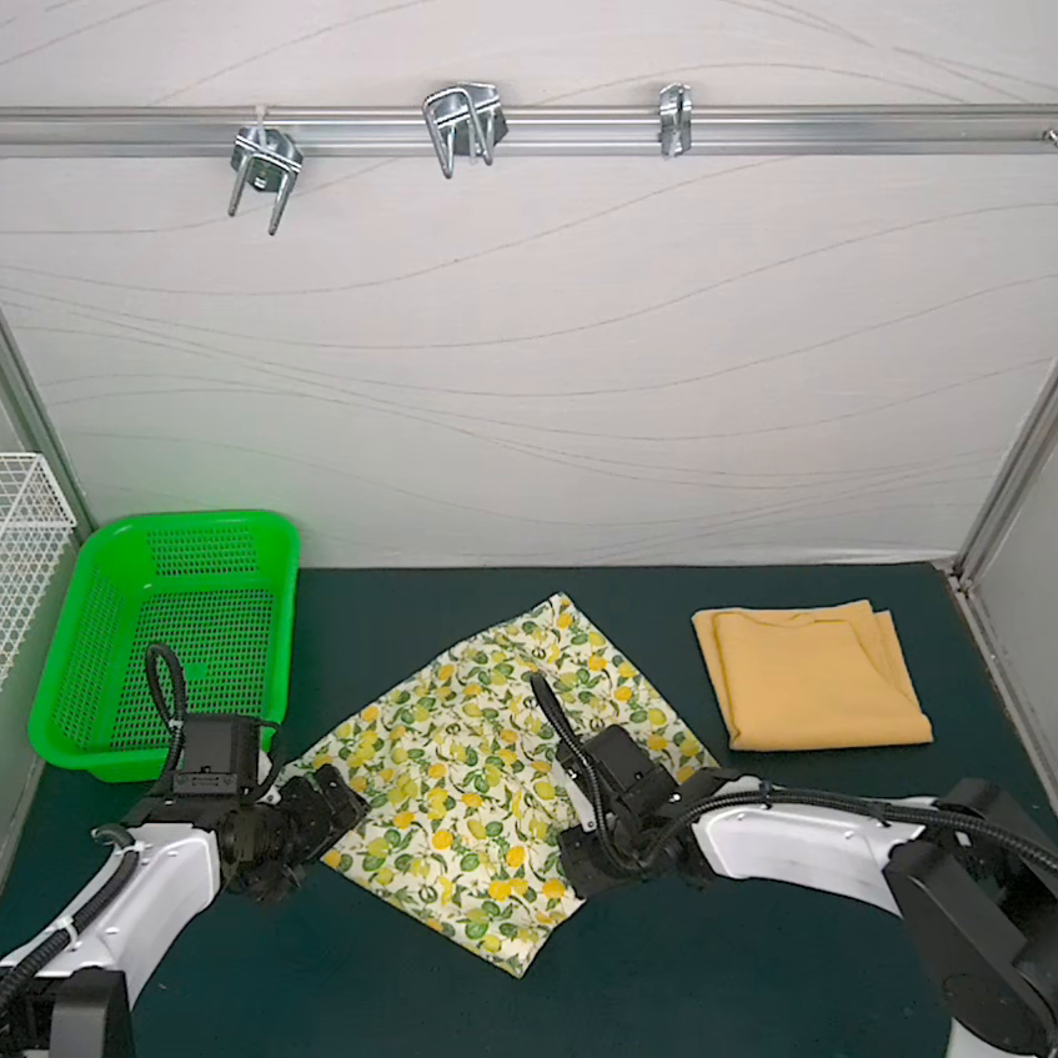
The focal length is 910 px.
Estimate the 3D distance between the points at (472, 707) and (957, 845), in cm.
60.7
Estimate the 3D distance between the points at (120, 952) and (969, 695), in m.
1.011
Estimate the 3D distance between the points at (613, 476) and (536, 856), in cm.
50.0
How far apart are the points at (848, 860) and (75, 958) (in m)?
0.443
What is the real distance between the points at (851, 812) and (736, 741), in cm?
46.3
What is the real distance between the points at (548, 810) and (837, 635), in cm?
45.2
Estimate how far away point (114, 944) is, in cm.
49.3
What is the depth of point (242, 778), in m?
0.741
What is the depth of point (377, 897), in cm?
93.5
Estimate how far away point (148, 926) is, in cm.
53.4
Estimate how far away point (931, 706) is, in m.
1.092
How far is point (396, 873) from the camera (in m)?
0.932
